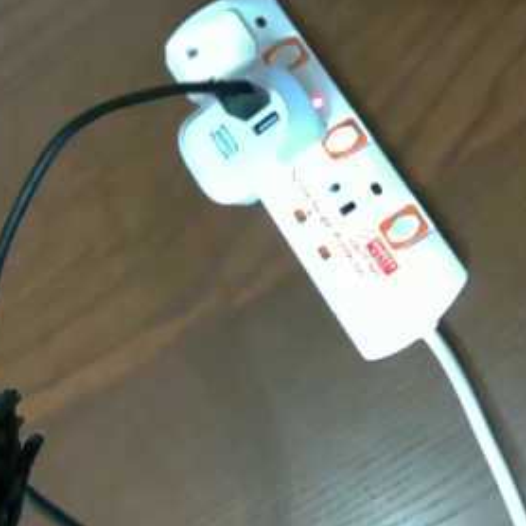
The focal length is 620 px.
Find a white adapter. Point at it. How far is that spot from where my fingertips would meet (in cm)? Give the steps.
Where the fingertips would meet: at (299, 427), depth ≈ 9.5 cm
White adapter: at (288, 154), depth ≈ 28.7 cm
Forward = object depth − fingertip depth = 28.7 − 9.5 = 19.2 cm
Right of the fingertips ≈ -0.6 cm
Down from the fingertips ≈ -5.7 cm
Straight-line distance = √(forward² + right² + down²) = √(19.2² + (-0.6)² + (-5.7)²) = 20.0 cm
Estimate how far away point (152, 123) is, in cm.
36.4
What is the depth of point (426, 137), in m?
0.324
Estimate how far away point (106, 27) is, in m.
0.375
